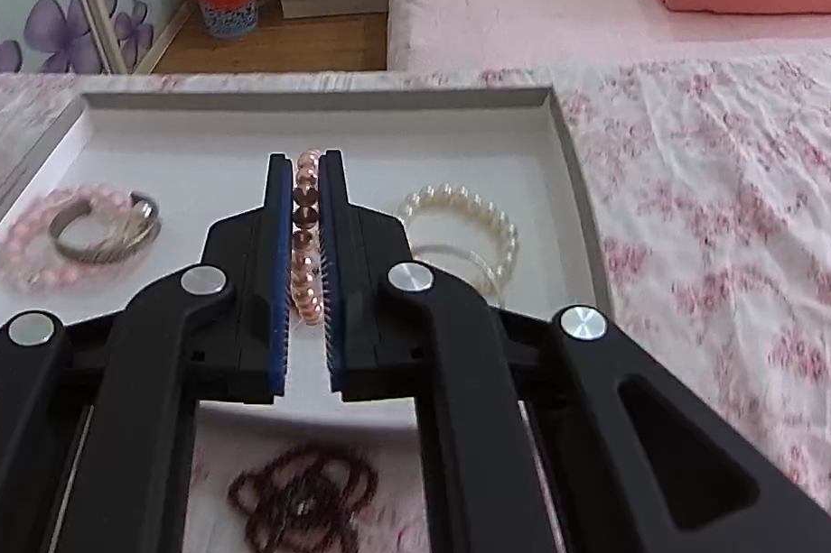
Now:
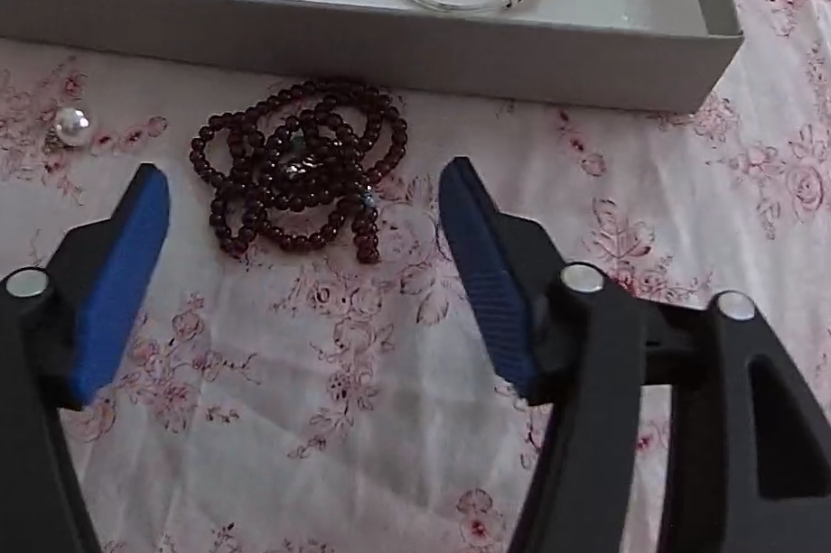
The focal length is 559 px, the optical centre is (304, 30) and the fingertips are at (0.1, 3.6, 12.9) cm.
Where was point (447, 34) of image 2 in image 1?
[407, 432]
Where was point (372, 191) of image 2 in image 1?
[354, 518]
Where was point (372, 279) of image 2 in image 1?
out of view
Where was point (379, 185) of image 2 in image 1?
[359, 513]
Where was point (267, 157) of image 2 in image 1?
[282, 498]
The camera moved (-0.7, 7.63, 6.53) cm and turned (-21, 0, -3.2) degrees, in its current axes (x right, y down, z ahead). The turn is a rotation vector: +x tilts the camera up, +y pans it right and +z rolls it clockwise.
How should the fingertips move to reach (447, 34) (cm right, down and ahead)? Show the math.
Same point in image 1: (407, 432)
Lens distortion: too large to triangulate
Depth: about 13.0 cm
Right of the camera = (x - centre x) * depth / focal length = (447 - 304) * 13.0 / 559 = 3.3 cm
Down from the camera = (y - centre y) * depth / focal length = (34 - 30) * 13.0 / 559 = 0.1 cm
Offset = (right, down, depth) - fingertips = (3.3, 0.1, 13.0) - (0.1, 3.6, 12.9) = (3.2, -3.5, 0.1) cm
Between the fingers? no
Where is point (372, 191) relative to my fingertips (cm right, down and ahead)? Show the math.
Same point in image 1: (354, 518)
Lens distortion: too large to triangulate
Depth: about 13.6 cm
Right of the camera: about 1.7 cm
Down from the camera: about 4.1 cm
Offset = (right, down, depth) - fingertips = (1.7, 4.1, 13.6) - (0.1, 3.6, 12.9) = (1.6, 0.5, 0.7) cm
Between the fingers? maybe
